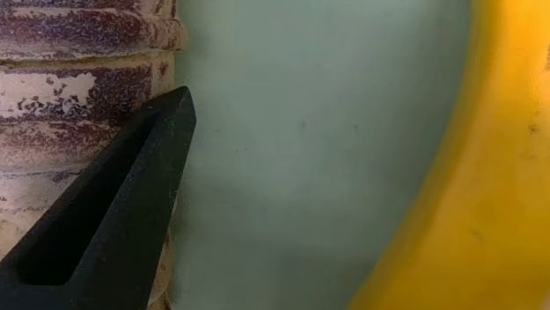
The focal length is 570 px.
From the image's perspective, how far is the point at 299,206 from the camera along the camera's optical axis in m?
0.133

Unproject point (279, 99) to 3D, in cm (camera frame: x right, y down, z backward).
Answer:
(0.1, -1.2, -12.8)

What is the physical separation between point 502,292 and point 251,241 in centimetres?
6.1

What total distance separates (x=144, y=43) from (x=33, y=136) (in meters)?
0.024

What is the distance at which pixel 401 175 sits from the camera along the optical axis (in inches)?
5.00

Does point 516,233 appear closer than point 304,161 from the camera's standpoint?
Yes

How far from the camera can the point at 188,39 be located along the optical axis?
0.128 meters

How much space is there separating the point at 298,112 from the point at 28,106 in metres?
0.052

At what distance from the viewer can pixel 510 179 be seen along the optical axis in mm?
92

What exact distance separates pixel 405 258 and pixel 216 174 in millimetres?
51

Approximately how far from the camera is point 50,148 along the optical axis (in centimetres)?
10.3

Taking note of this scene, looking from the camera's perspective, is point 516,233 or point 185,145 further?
point 185,145

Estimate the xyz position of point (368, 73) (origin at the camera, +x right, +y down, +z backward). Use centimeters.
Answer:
(2.1, -1.8, -12.4)

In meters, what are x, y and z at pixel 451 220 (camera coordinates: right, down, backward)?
(0.031, 0.012, -0.097)

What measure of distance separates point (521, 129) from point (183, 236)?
82mm

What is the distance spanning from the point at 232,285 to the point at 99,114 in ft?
0.181

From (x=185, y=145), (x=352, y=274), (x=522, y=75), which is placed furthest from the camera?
(x=352, y=274)

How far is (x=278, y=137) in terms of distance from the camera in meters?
0.130

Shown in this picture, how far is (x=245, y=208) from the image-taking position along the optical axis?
0.442ft

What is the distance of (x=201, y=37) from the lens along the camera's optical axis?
0.128m

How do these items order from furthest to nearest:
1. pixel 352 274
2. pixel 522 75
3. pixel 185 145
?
pixel 352 274 > pixel 185 145 > pixel 522 75

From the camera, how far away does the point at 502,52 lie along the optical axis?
9.1 cm
